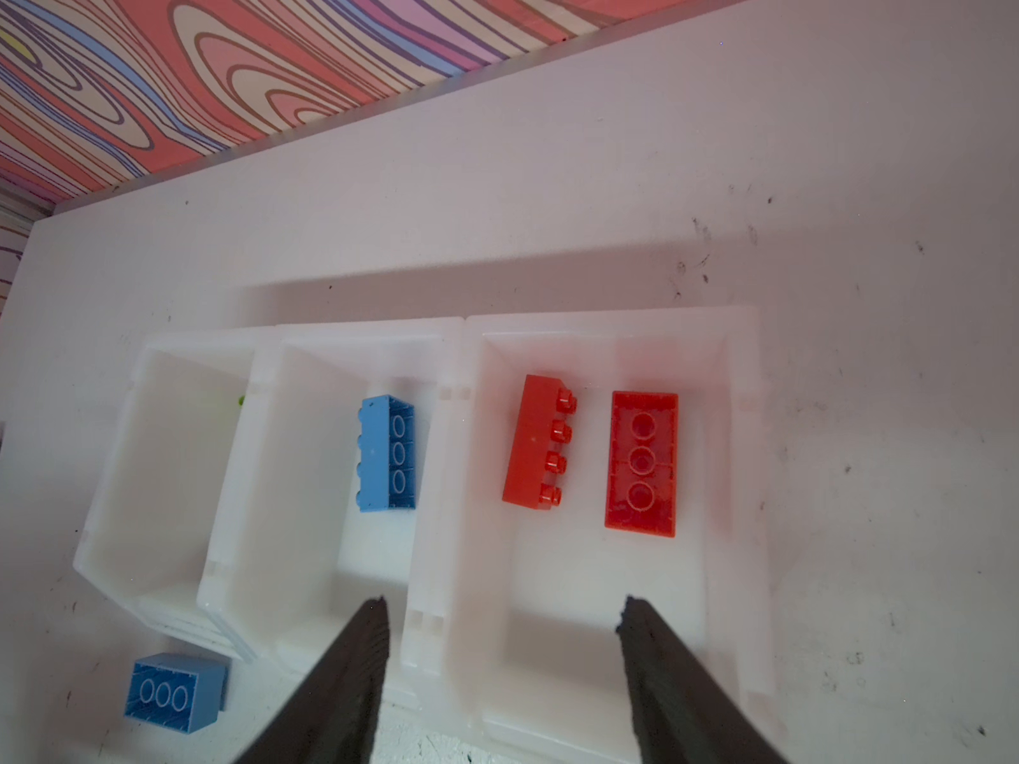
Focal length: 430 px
Prompt: Tell me the width of the blue lego at x=389, y=468 in the real world. Tell me briefly.
Response: It measures about 3 cm.

Prompt: Would the red lego at x=639, y=507 go between two walls 5 cm apart? Answer yes or no.
Response: yes

Prompt: Which of these two is further from the camera: the blue lego at x=389, y=468, the red lego at x=639, y=507? Tell me briefly.
Response: the blue lego

